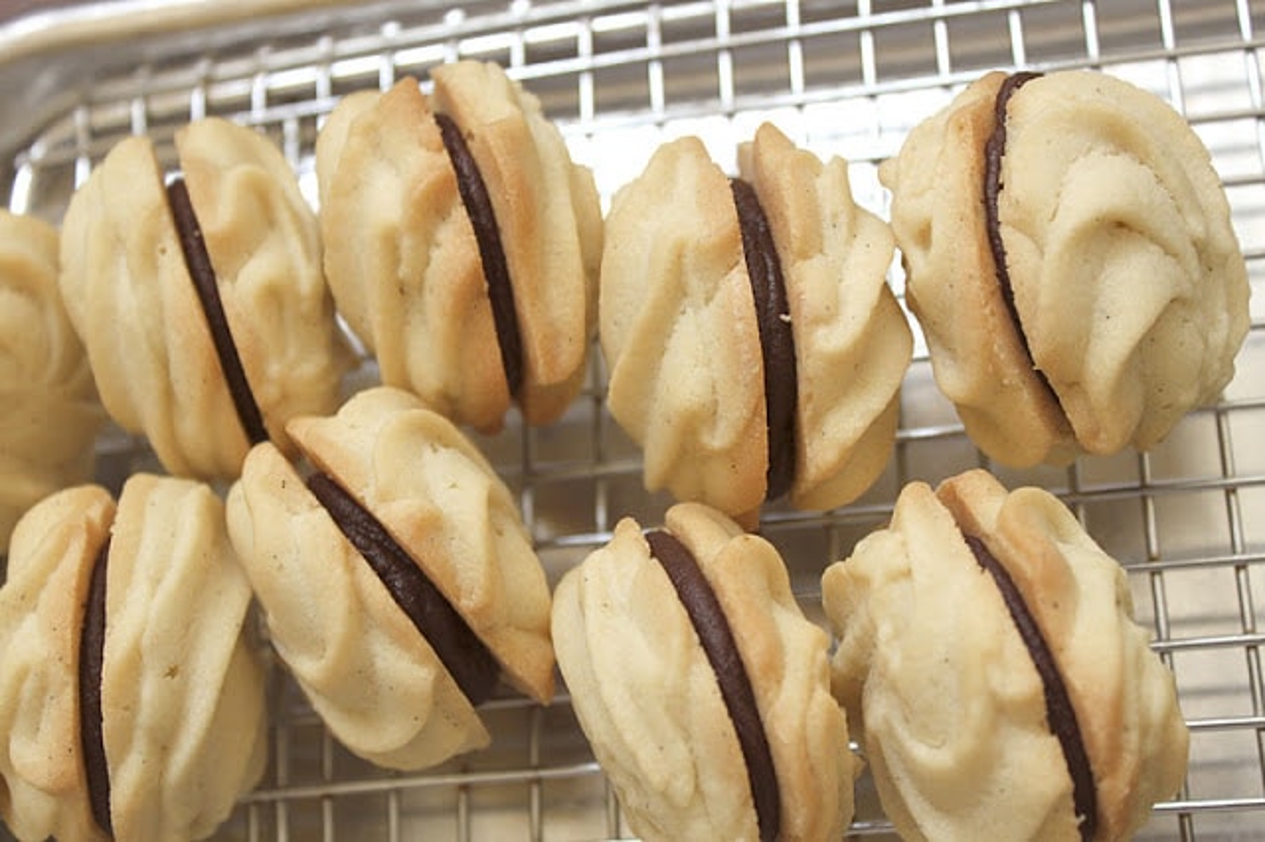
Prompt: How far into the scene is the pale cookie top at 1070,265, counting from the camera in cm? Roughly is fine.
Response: 28 cm

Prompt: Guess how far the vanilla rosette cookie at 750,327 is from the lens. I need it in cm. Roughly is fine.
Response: 28 cm

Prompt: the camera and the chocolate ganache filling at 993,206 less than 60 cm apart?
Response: Yes

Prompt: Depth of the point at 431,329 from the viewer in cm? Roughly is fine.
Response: 30 cm

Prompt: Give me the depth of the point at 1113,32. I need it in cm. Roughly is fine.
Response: 34 cm

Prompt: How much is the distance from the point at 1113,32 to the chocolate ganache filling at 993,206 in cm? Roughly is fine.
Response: 7 cm

